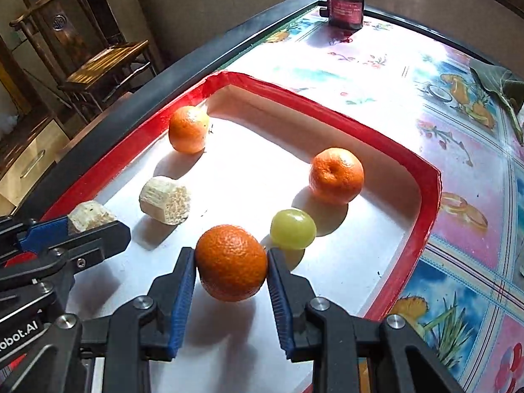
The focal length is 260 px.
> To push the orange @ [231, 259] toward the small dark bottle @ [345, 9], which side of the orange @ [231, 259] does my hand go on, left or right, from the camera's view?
left
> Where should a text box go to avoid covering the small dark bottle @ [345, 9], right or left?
left
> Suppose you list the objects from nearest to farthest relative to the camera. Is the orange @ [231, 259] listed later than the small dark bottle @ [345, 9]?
no
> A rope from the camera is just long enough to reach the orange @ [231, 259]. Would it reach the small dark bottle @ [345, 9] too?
no
